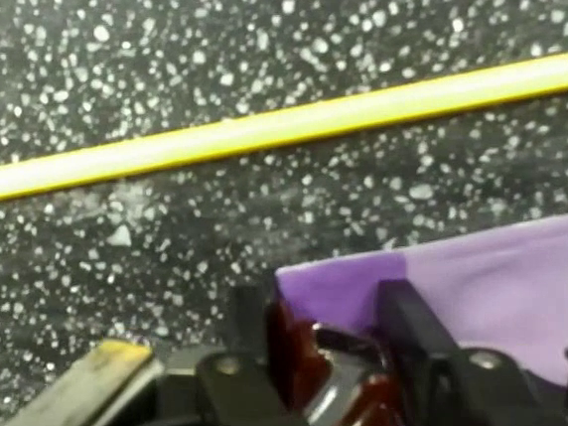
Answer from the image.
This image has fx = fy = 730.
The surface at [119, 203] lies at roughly 17 centimetres from the camera.
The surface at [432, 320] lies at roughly 15 centimetres from the camera.
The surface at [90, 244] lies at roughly 17 centimetres from the camera.
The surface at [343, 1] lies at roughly 16 centimetres from the camera.
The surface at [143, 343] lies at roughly 18 centimetres from the camera.
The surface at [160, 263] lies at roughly 17 centimetres from the camera.
